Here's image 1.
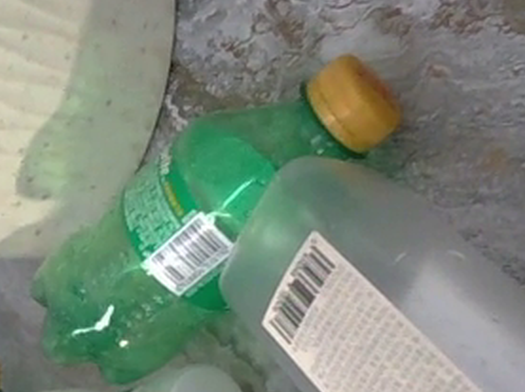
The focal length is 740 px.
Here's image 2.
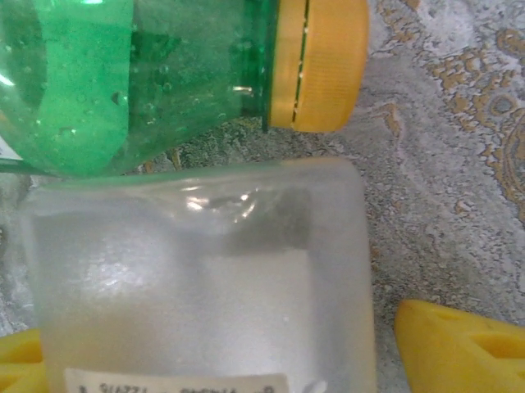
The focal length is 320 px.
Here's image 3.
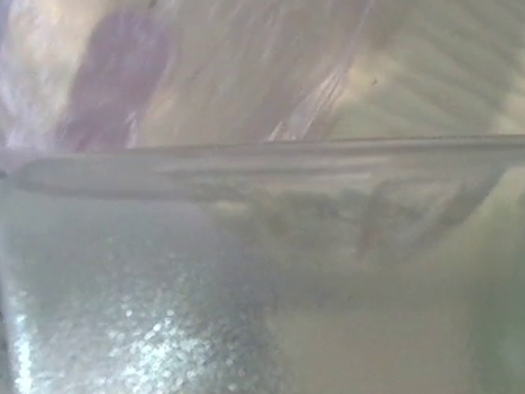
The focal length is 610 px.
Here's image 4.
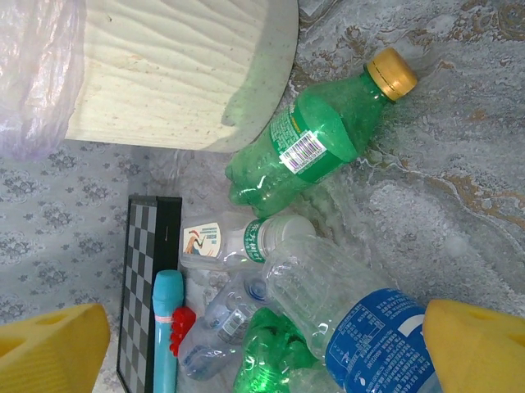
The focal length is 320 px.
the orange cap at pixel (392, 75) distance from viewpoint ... 19 centimetres
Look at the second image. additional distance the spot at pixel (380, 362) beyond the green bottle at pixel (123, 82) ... 4 centimetres
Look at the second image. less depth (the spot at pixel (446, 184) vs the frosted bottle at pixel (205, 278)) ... the frosted bottle at pixel (205, 278)
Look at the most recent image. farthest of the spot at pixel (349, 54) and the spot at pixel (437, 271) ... the spot at pixel (349, 54)
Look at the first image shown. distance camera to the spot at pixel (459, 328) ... 17 centimetres
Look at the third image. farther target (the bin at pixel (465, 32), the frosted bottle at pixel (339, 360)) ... the bin
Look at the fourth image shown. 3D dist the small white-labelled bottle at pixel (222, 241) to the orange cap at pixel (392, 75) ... 19 centimetres
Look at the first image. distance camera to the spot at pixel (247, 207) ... 24 centimetres
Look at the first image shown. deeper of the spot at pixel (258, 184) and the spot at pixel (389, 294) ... the spot at pixel (258, 184)
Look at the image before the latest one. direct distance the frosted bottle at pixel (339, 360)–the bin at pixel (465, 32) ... 23 centimetres
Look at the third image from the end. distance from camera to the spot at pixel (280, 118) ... 6 centimetres
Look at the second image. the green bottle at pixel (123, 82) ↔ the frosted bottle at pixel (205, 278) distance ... 4 centimetres
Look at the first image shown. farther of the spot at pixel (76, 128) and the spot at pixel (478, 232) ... the spot at pixel (76, 128)
